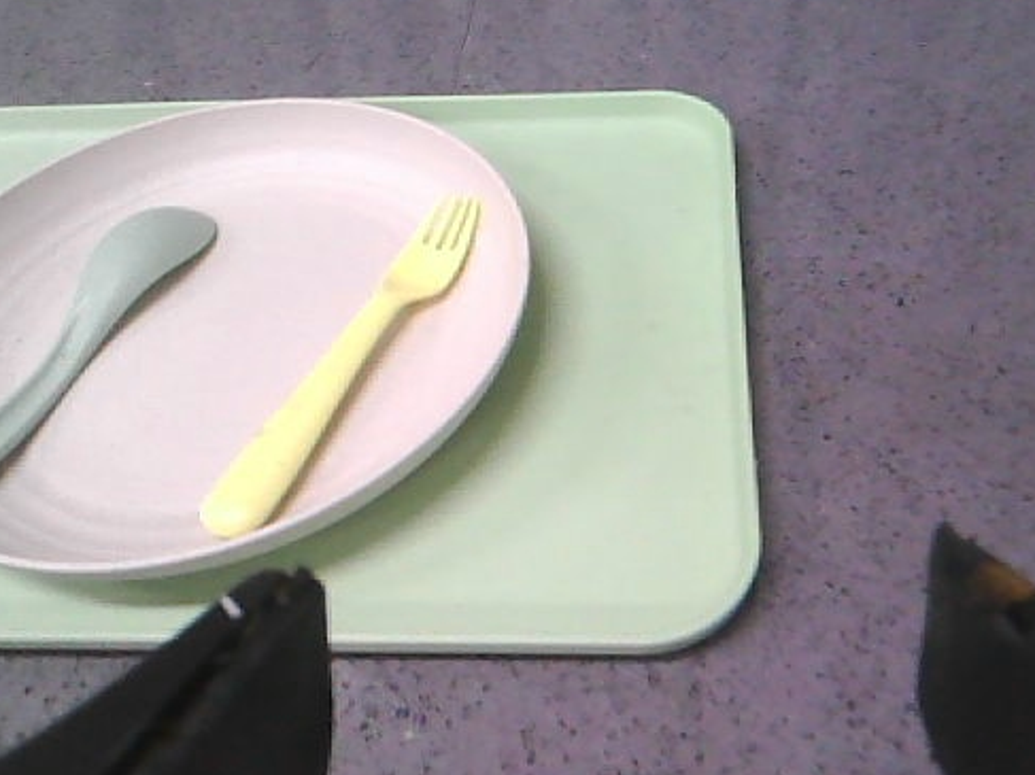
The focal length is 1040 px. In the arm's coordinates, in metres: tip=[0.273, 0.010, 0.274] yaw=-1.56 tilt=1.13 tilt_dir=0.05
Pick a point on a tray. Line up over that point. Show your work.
Tray: pixel (583, 519)
Going straight down, the gripper lands: below the picture
Error right in the picture ≈ -0.027 m
Error up in the picture ≈ 0.131 m
Picture right, in the arm's axes = (cos(yaw), sin(yaw)) = (cos(-1.56), sin(-1.56)) = (0.011, -1.000)
Picture up, in the arm's axes = (-sin(yaw), cos(yaw)) = (1.000, 0.011)
Move = error right × picture right + error up × picture up = -0.027 × (0.011, -1.000) + 0.131 × (1.000, 0.011) = (0.131, 0.028) m
New position = tip + move = (0.273, 0.010) + (0.131, 0.028) = (0.404, 0.038) m
Length of the move = √(0.131² + 0.028²) = 0.134 m
Already lined up (within 0.02 m)? 0.134 ≥ 0.02, so no
